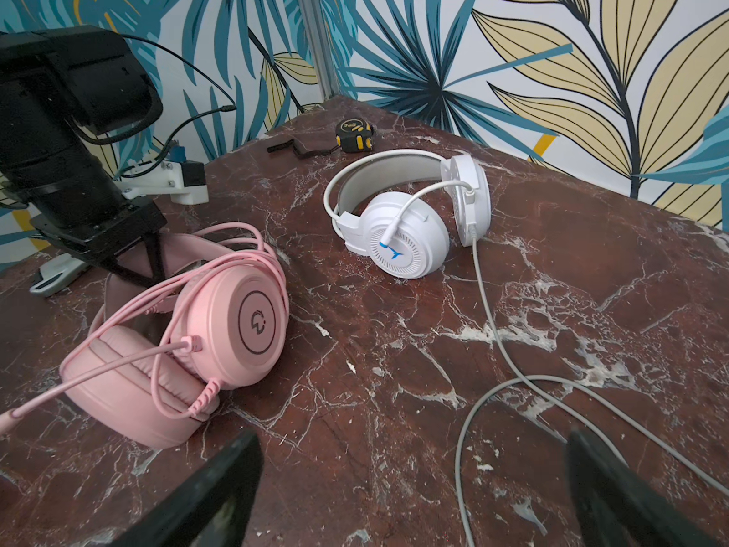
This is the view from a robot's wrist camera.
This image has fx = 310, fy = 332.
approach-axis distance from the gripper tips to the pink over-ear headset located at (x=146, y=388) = 3.8 inches
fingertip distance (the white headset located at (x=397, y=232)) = 8.8 inches
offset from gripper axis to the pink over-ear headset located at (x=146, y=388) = left by 7.1 inches / down by 3.1 inches
